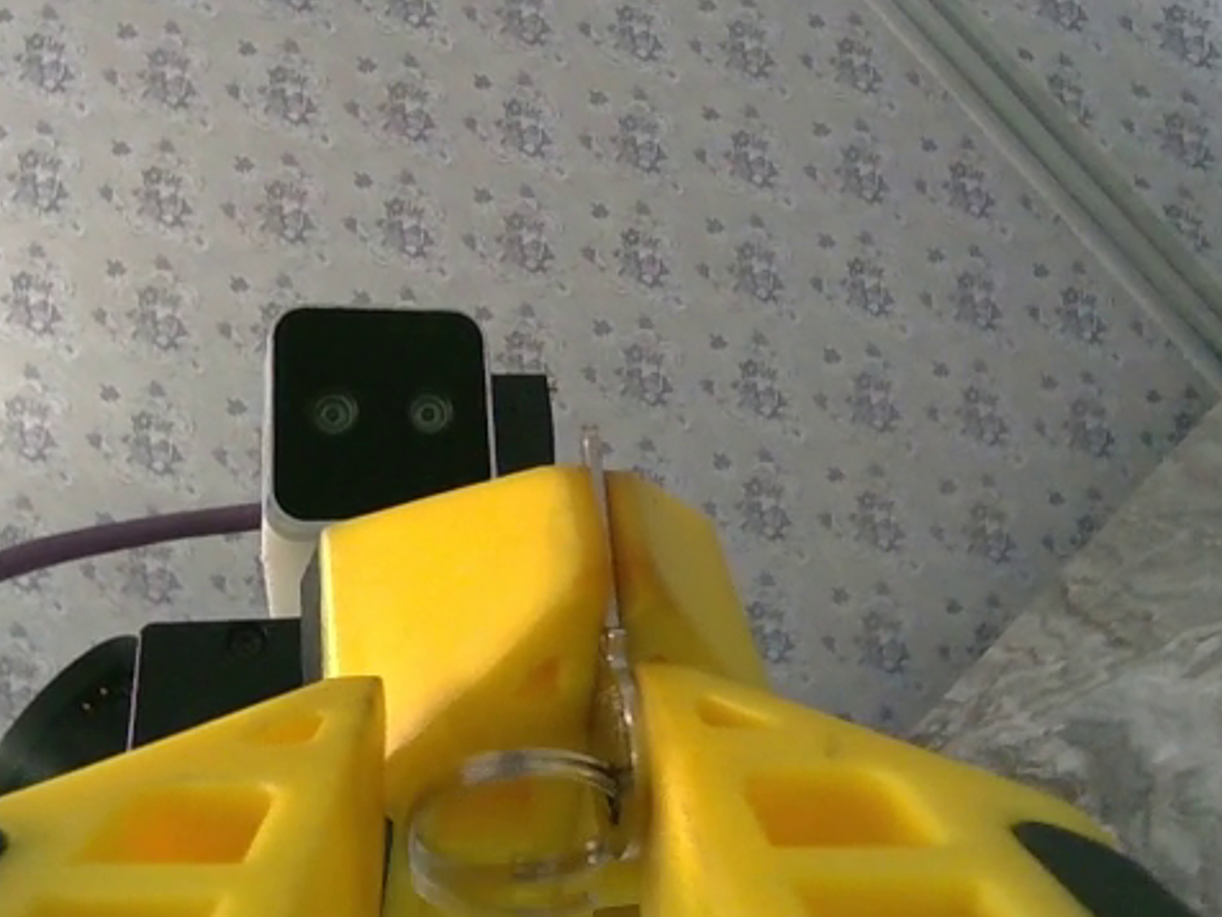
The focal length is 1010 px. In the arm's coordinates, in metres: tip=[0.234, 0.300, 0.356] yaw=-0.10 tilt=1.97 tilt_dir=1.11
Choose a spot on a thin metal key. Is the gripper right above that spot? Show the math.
Thin metal key: pixel (612, 622)
Spot straight below the gripper: (510, 720)
Error right in the image ≈ 0.013 m
Error up in the image ≈ 0.000 m
Image right, in the arm's axes = (cos(yaw), sin(yaw)) = (cos(-0.10), sin(-0.10)) = (0.995, -0.100)
Image up, in the arm's axes = (-sin(yaw), cos(yaw)) = (0.100, 0.995)
Move = error right × image right + error up × image up = 0.013 × (0.995, -0.100) + 0.000 × (0.100, 0.995) = (0.013, -0.001) m
New position = tip + move = (0.234, 0.300) + (0.013, -0.001) = (0.247, 0.299) m
Length of the move = √(0.013² + (-0.001)²) = 0.013 m
Lined up (within 0.02 m)? 0.013 < 0.02, so yes
